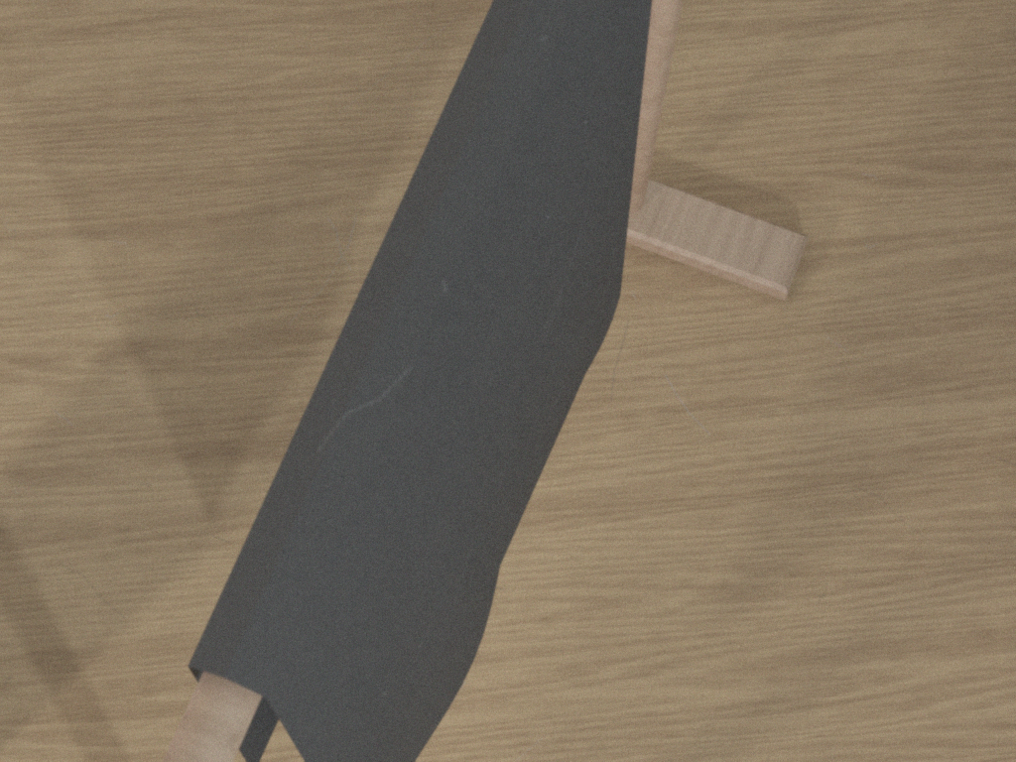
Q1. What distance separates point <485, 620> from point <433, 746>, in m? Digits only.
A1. 0.105

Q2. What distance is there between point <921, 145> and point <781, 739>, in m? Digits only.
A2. 0.282

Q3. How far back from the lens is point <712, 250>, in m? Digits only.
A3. 0.848

